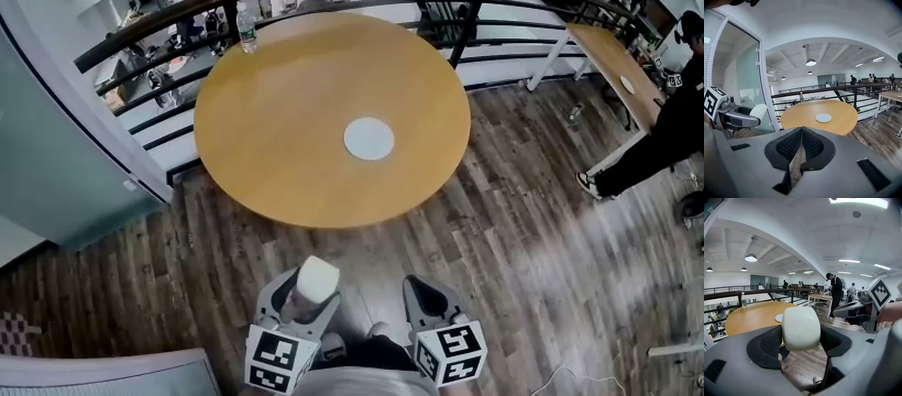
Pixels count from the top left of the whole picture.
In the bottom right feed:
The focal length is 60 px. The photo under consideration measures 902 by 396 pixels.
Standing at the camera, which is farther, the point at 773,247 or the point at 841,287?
the point at 773,247

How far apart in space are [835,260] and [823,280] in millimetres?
2613

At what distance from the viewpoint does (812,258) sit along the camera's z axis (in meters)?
2.508

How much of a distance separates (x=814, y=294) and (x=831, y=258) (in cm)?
361.3

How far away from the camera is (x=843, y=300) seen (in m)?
5.780

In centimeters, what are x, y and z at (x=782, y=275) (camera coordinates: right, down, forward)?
(-280.7, -305.2, 753.7)

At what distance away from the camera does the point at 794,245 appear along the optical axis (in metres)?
1.352

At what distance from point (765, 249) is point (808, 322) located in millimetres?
5283

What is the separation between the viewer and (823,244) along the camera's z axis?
100.78 inches

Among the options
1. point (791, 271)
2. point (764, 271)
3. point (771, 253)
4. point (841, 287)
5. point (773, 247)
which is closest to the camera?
point (841, 287)

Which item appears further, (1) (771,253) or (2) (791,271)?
(2) (791,271)

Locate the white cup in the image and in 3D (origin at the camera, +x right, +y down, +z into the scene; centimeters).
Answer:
(800, 328), at (-0.3, 4.1, 7.1)

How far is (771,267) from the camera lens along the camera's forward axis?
19.733 feet

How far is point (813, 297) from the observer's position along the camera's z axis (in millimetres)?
2267

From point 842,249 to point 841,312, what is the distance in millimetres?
4448

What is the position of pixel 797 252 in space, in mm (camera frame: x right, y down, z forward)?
(-150, -1375, 1543)

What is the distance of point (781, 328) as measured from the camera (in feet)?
0.264

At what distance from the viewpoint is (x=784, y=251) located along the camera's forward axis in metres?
3.608
